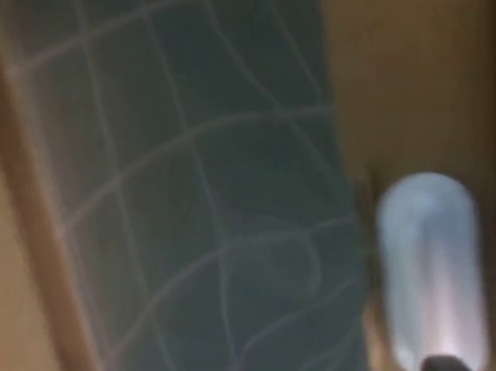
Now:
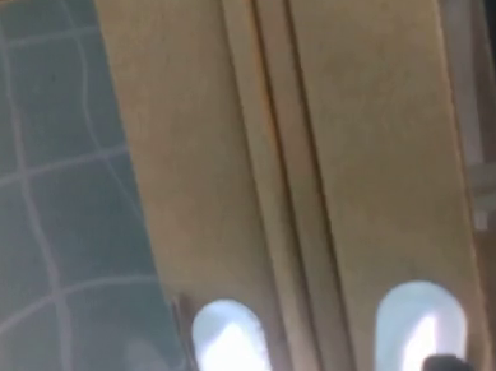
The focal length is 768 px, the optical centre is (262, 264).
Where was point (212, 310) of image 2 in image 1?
[408, 186]
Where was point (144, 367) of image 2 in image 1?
[296, 256]
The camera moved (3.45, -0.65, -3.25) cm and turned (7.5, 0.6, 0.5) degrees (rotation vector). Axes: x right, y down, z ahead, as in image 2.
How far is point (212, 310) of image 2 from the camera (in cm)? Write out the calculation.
Same point in image 1: (408, 186)
Lens distortion: small
Corrected for the turn = (408, 186) rotated by (-7.5, -0.6, -0.5) degrees = (399, 286)
Disparity in x = 399 - 212 = 187 px
Pixels from centre = 399 - 262 = 137 px
Depth = (focal length · move right - pixels from centre · move ahead) / disparity = (768 · 3.45 - 137 · (-3.25)) / 187 = (2649.6 - (-445.25)) / 187 = 3094.85 / 187 = 16.6 cm
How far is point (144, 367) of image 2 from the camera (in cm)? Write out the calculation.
Same point in image 1: (296, 256)
Lens distortion: small
Corrected for the turn = (296, 256) rotated by (-7.5, -0.6, -0.5) degrees = (289, 357)
Disparity in x = 289 - 144 = 145 px
Pixels from centre = 289 - 262 = 27 px
Depth = (focal length · move right - pixels from centre · move ahead) / disparity = (768 · 3.45 - 27 · (-3.25)) / 145 = (2649.6 - (-87.75)) / 145 = 2737.35 / 145 = 18.9 cm
